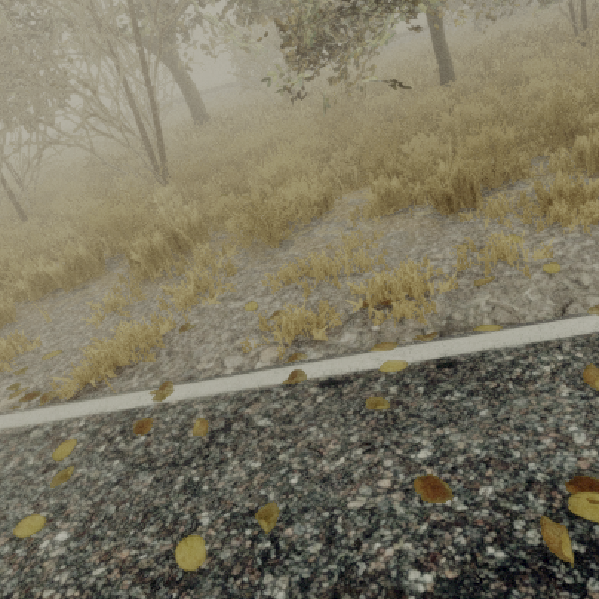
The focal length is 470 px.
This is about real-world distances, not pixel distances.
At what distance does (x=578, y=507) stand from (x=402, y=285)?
1975mm

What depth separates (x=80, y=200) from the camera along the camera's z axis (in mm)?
8221

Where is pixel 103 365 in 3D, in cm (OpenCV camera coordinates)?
(-140, 46, 347)

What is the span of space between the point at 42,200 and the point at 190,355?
8.76 metres

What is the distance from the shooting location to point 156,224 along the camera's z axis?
596 cm

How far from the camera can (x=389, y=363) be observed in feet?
8.11

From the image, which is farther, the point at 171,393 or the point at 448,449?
the point at 171,393

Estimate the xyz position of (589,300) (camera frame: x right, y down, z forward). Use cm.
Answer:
(166, 0, 268)

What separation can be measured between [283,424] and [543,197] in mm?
2909

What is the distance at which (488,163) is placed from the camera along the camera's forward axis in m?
4.41

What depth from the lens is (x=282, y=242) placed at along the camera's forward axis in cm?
488

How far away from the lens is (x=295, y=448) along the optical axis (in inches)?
84.1

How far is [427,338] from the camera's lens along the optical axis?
260cm

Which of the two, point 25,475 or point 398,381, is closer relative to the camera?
point 398,381

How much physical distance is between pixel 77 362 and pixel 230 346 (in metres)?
1.36

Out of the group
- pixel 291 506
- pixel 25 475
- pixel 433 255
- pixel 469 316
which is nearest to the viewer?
pixel 291 506

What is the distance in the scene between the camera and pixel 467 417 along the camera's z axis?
201 cm

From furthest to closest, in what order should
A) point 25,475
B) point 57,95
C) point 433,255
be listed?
point 57,95 > point 433,255 > point 25,475

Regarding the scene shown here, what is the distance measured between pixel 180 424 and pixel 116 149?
13387 millimetres

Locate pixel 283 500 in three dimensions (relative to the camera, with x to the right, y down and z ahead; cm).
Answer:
(-6, 78, 190)

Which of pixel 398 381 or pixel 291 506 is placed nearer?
pixel 291 506

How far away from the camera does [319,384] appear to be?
251 centimetres

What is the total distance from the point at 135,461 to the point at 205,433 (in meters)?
0.35
